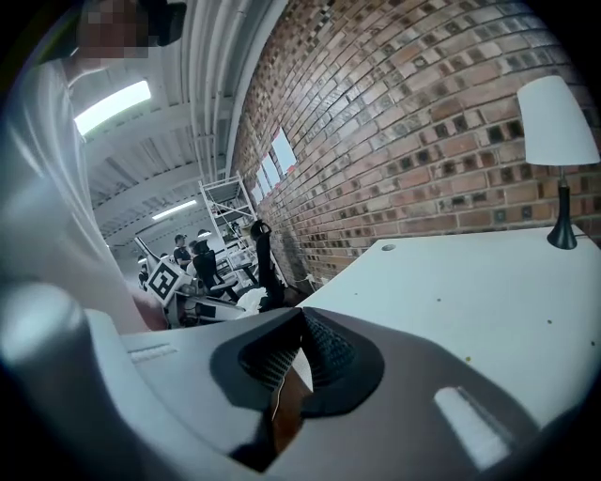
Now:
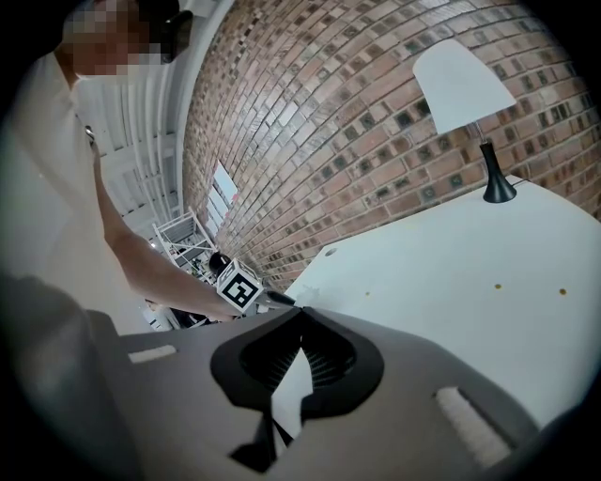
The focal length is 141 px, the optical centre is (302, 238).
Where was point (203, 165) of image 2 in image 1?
[261, 131]
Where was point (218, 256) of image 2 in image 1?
[259, 223]
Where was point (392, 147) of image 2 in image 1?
[479, 158]
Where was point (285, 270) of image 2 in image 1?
[325, 253]
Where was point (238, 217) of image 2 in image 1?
[289, 190]
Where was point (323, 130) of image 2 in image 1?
[412, 119]
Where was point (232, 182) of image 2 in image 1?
[292, 153]
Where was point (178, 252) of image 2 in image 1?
[219, 212]
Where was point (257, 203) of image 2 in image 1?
[316, 179]
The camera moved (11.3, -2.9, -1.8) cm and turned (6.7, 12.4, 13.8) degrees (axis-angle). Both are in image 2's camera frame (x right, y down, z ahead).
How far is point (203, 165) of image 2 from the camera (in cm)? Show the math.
In image 1: (261, 131)
Lens distortion: too large to triangulate
Estimated depth ≈ 107.0 cm
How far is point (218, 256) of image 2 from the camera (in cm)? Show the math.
In image 1: (259, 223)
Lens distortion: too large to triangulate
Estimated depth ≈ 116.9 cm
